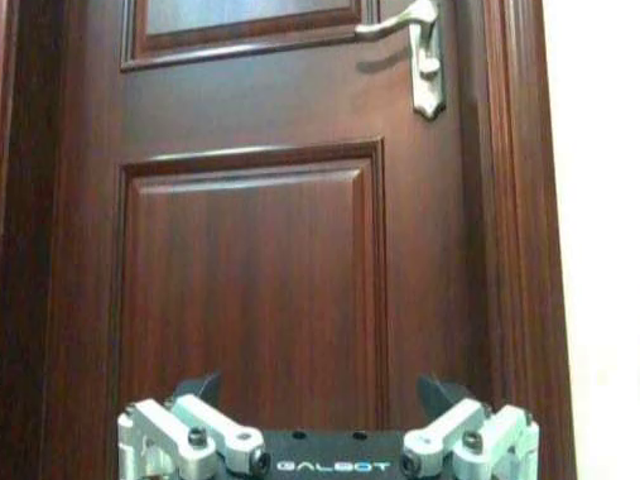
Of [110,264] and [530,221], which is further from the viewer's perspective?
[110,264]

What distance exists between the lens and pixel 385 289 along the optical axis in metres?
0.626

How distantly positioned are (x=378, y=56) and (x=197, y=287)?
0.407 m

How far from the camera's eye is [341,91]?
66.9 cm

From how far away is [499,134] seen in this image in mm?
526

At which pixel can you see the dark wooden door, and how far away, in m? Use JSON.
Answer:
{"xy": [258, 269], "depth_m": 0.662}

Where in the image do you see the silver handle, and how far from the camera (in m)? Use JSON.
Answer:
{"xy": [413, 42], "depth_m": 0.650}

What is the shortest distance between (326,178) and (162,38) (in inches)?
14.13

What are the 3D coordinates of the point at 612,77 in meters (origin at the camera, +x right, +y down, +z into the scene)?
(0.352, -0.147, 0.515)

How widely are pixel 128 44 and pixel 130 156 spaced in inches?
6.13

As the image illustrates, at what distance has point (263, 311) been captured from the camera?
0.653 m

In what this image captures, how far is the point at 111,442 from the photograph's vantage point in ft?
2.130

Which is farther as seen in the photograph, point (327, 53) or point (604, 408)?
point (327, 53)

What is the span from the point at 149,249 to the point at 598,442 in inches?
26.20

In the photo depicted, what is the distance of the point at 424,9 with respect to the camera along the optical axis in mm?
639

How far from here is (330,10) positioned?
687mm

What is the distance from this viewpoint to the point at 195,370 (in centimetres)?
66.2

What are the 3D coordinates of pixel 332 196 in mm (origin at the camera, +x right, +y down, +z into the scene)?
(18, -52, 655)
